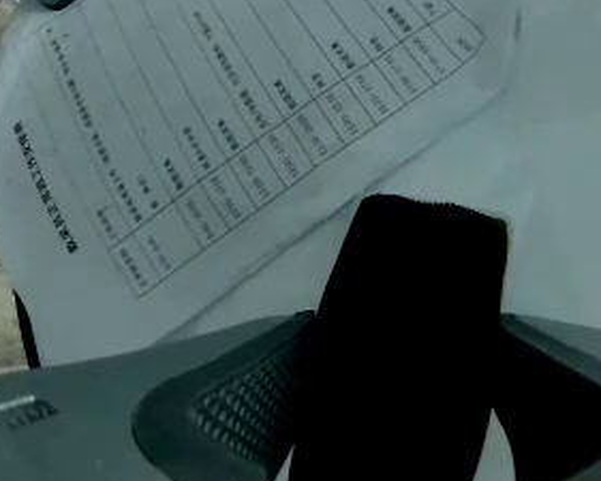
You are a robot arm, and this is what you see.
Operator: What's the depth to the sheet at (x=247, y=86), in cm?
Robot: 14.7cm
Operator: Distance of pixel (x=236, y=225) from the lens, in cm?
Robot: 14.9cm
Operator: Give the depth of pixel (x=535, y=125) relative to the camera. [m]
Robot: 0.097m
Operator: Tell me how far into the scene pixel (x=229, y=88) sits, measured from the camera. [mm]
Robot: 150mm
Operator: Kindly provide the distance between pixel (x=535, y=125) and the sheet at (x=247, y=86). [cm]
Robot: 13.2cm
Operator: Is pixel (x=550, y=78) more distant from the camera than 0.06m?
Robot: yep
